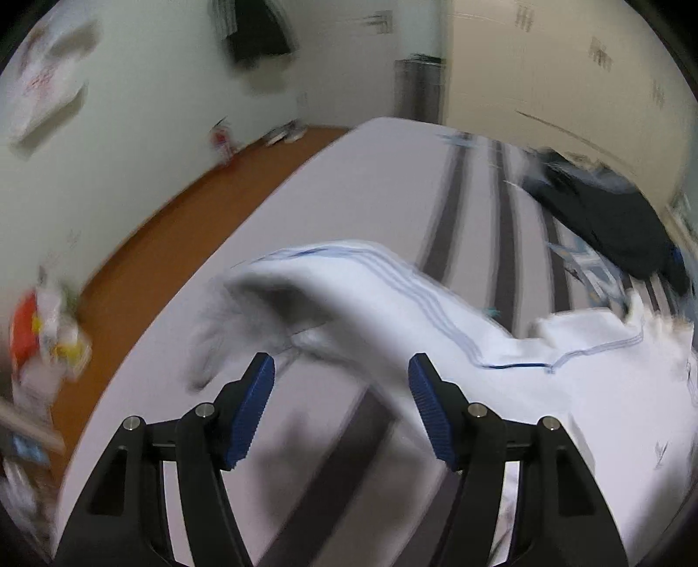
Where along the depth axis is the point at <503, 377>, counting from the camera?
217 millimeters
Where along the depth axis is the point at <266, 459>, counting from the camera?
192 millimeters
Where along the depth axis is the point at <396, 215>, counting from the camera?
410 millimeters
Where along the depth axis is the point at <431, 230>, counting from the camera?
386 millimeters
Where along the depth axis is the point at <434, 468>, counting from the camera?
181 millimeters
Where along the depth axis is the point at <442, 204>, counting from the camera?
431 millimeters
